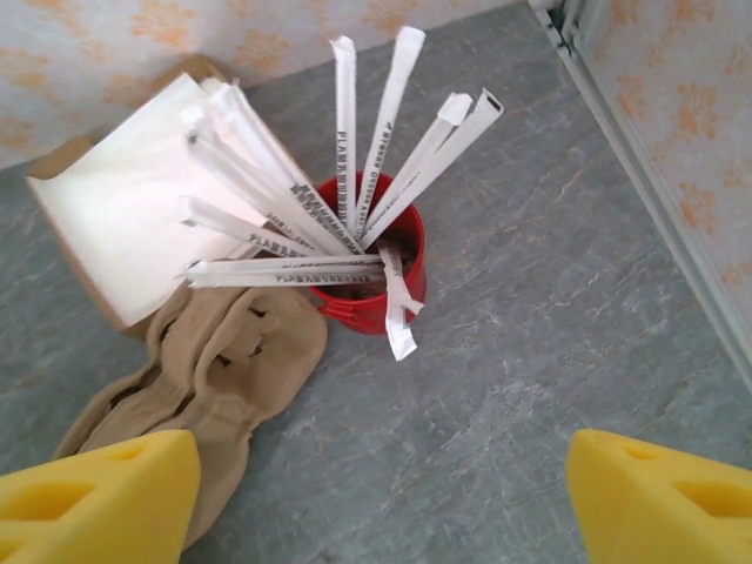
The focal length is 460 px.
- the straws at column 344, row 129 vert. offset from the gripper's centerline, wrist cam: up: 28 mm
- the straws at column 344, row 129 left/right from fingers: left: 24 mm
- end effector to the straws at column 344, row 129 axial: 245 mm
